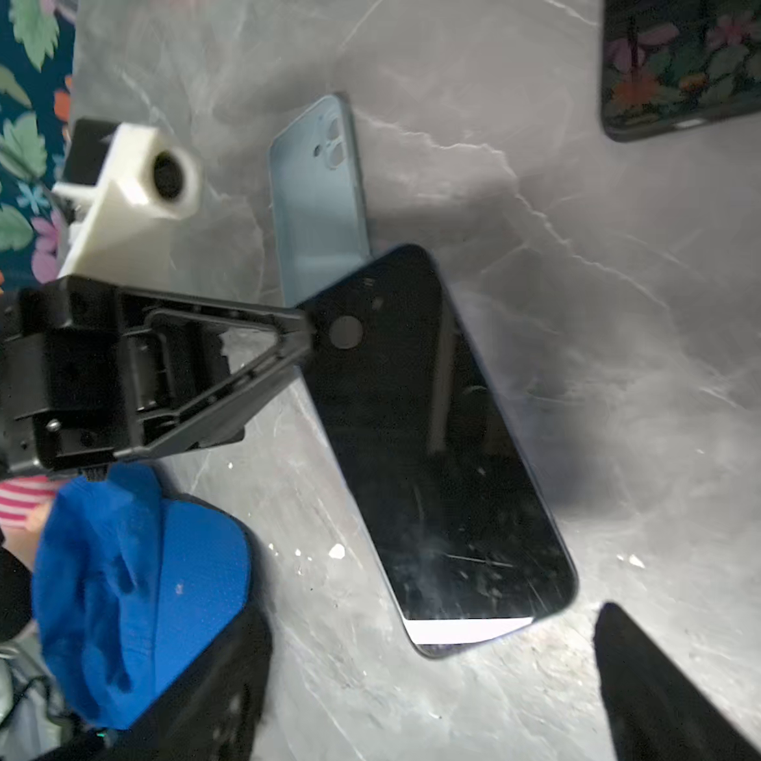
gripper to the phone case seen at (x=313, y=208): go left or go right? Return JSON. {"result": "left"}
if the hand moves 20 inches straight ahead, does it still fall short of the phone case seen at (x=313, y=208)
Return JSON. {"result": false}
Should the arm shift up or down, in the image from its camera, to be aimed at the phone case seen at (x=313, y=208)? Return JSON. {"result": "up"}
